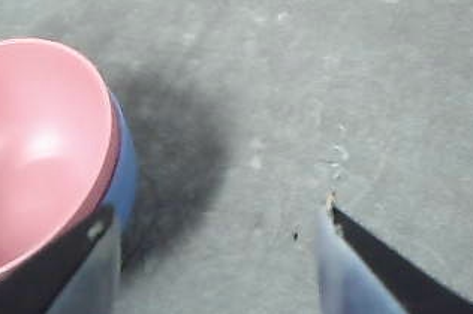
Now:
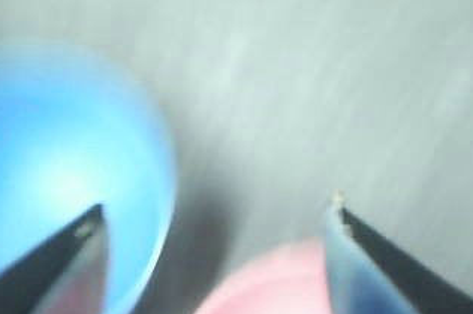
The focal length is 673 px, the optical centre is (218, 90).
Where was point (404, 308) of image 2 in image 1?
on the gripper
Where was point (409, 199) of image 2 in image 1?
[358, 123]
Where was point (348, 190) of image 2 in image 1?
[303, 132]
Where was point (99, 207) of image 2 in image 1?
on the gripper
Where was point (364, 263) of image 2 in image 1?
on the gripper
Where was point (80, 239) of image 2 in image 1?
on the gripper
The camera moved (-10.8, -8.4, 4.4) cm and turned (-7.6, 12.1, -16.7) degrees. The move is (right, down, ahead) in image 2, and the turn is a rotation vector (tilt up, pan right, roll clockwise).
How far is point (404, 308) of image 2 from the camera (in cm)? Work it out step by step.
Same point in image 1: it moves with the camera, so can't triangulate
Depth ≈ 9.1 cm
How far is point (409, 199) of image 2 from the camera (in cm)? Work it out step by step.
Same point in image 1: (358, 123)
Lens distortion: small
Without the rotation = (358, 123) rotated by (7.6, -12.1, 16.7) degrees = (213, 52)
Shift in x = 213 − 409 = -196 px
Pixels from centre = 213 − 218 = -5 px
Depth = (focal length × move right − pixels from centre × move ahead) / shift = (673 × (-10.8) − (-5) × 4.4) / (-196) = (-7268.4 − (-22)) / (-196) = -7246.4 / (-196) = 37.0 cm
